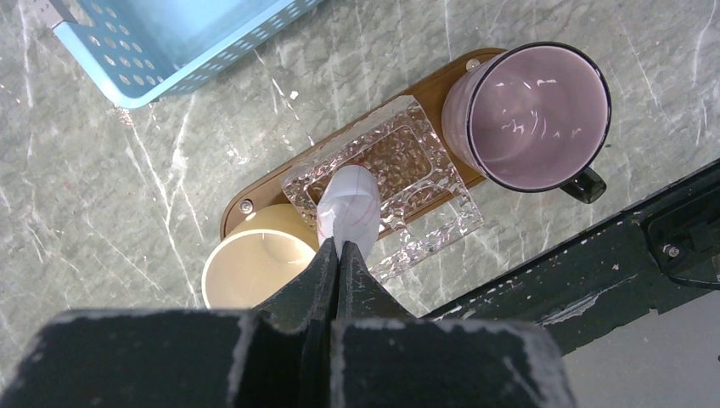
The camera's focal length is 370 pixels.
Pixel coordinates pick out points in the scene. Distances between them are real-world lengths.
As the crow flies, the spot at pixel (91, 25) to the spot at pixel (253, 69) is 11.6 cm.
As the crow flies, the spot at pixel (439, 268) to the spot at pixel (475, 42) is 21.2 cm.
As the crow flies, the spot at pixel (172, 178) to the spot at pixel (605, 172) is 40.9 cm.
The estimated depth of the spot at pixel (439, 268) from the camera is 37.1 cm.
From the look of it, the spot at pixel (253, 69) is 31.4 cm from the camera.
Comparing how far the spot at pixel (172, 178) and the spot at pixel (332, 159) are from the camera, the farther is the spot at pixel (172, 178).
